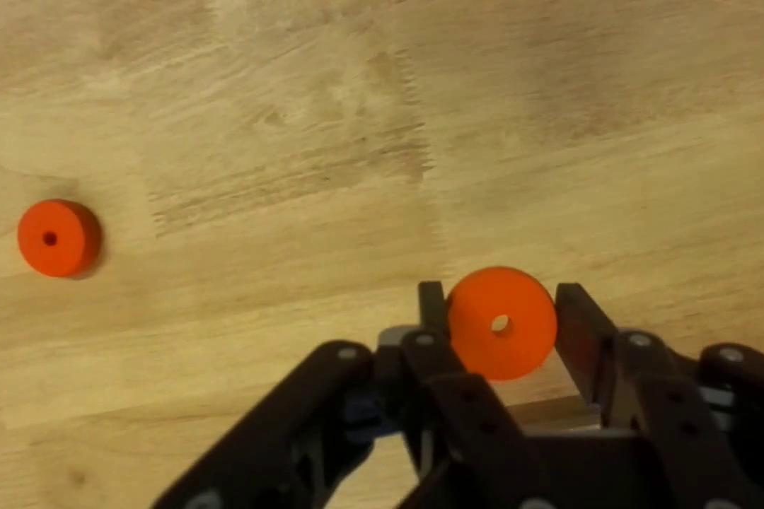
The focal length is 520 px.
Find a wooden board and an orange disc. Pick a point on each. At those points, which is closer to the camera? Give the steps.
Wooden board: pixel (320, 153), depth ≈ 23.3 cm
Orange disc: pixel (502, 317), depth ≈ 16.6 cm
Depths: 16.6 < 23.3
Closer to the camera: orange disc
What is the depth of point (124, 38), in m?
0.241
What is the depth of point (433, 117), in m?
0.225
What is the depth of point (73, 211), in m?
0.243
